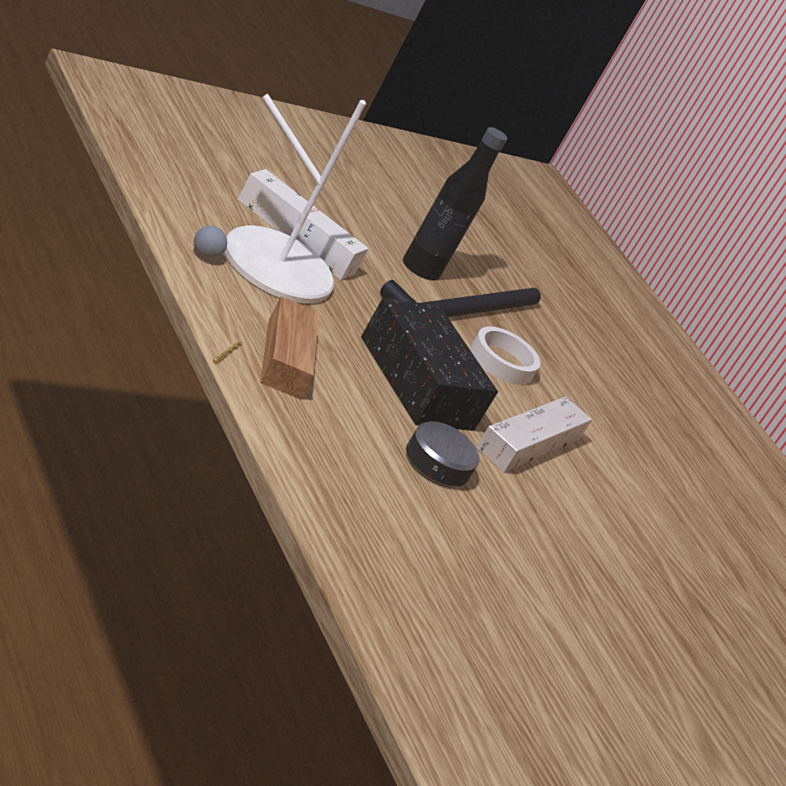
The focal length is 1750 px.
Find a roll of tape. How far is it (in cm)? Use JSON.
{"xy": [500, 364], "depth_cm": 232.8}
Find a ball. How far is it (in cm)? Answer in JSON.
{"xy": [210, 242], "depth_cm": 220.2}
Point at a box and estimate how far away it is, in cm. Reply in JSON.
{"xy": [428, 364], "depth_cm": 213.8}
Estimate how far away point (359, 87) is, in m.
5.439
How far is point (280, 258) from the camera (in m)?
2.286
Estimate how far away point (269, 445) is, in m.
1.964
